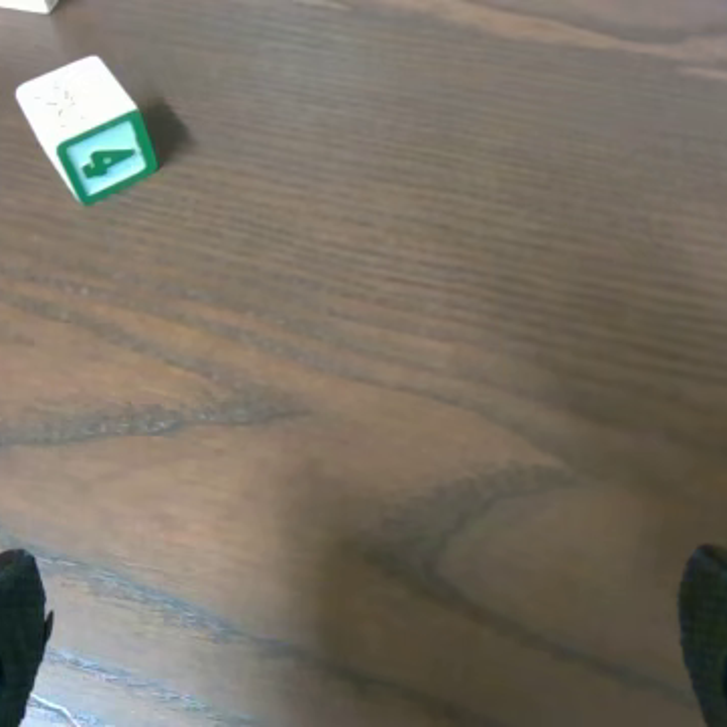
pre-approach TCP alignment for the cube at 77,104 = Left 9cm and up 6cm
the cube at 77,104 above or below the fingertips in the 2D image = Above
